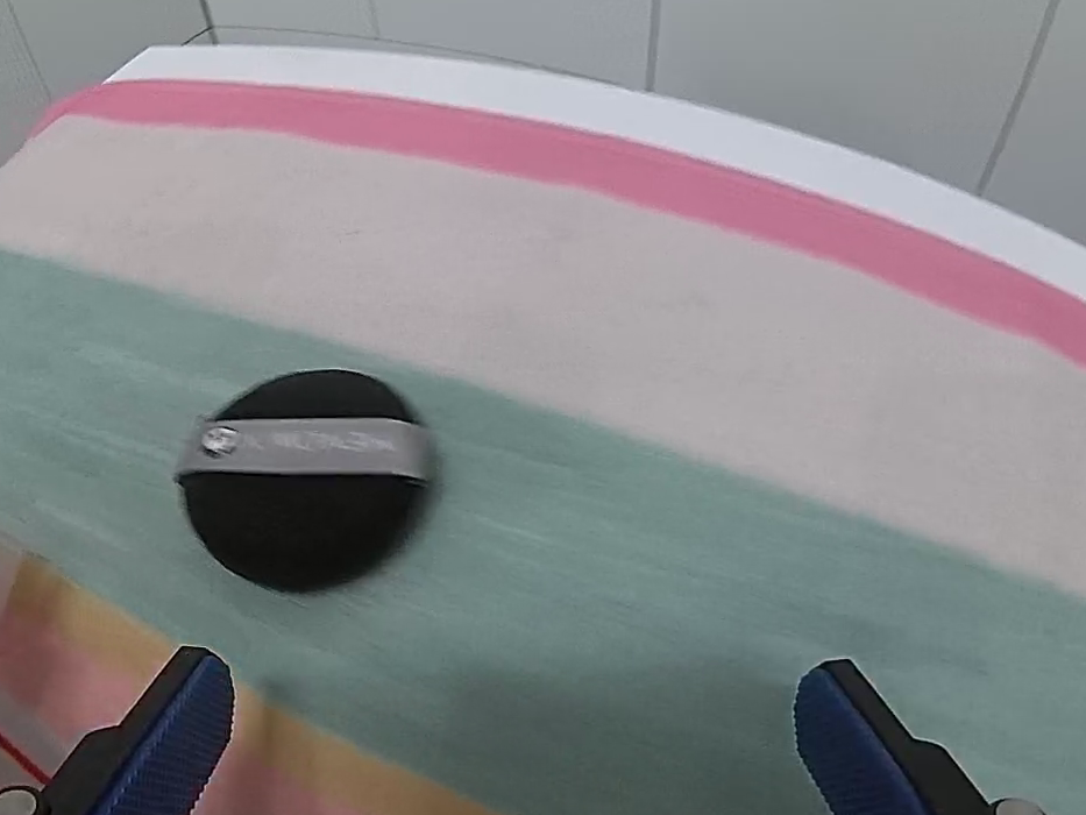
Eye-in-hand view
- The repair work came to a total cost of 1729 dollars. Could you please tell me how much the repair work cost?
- 1729 dollars
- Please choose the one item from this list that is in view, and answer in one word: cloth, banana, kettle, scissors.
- Cloth
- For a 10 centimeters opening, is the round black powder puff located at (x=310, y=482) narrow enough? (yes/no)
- Yes.
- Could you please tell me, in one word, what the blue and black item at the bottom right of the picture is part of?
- Gripper
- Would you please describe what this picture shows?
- A round black pad with a grey strap lies on a striped cloth of green, beige, pink and yellow over a white surface, with two blue and black gripper fingers at the bottom.
